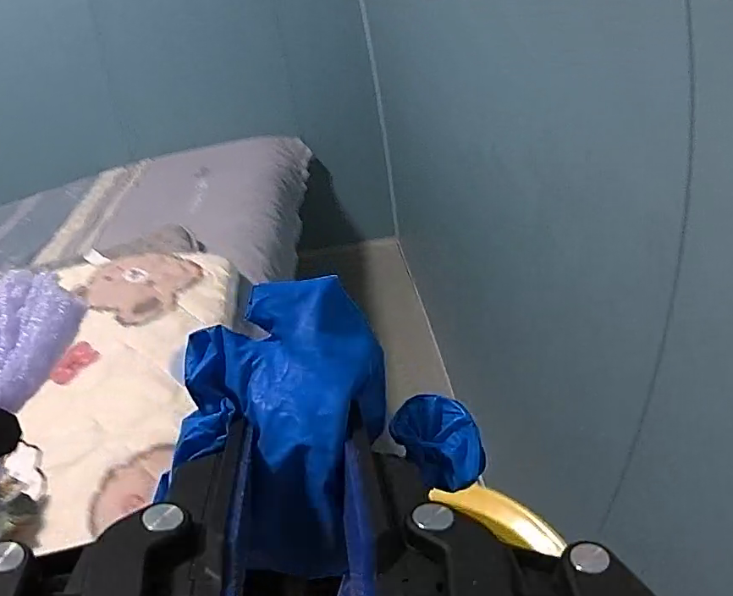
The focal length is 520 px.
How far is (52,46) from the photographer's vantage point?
4.566 ft

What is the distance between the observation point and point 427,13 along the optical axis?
757 mm

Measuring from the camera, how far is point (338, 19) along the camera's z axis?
1.496 m

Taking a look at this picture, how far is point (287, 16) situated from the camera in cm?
147.4

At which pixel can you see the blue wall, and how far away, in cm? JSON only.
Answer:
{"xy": [633, 245], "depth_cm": 33.6}

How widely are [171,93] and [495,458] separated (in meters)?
1.470

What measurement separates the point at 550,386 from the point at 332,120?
1.347 meters

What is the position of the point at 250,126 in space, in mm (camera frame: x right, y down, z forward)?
(-378, -576, 1648)

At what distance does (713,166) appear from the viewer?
8.96 inches

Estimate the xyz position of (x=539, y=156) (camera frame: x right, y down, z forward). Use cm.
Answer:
(17.3, -13.7, 48.0)

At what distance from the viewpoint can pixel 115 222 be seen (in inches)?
44.78

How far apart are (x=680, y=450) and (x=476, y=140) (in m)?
0.502

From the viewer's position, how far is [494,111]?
0.577 m

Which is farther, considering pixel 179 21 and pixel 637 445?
pixel 179 21

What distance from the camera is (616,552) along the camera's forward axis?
38.9cm

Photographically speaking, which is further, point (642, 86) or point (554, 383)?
point (554, 383)

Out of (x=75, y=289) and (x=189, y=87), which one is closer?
(x=75, y=289)

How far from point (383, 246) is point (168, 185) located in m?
0.823

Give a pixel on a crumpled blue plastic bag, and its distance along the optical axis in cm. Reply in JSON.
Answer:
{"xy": [294, 380], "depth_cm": 12.0}
